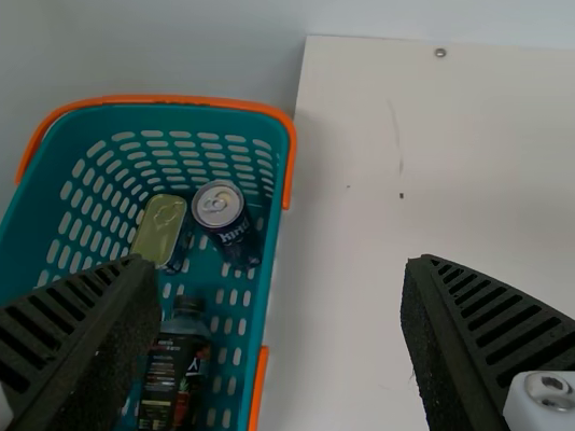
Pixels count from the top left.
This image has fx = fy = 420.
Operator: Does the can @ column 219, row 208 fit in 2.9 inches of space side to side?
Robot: Yes
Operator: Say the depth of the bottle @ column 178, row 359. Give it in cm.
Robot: 46.6 centimetres
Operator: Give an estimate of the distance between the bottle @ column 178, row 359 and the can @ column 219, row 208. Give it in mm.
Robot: 176 millimetres
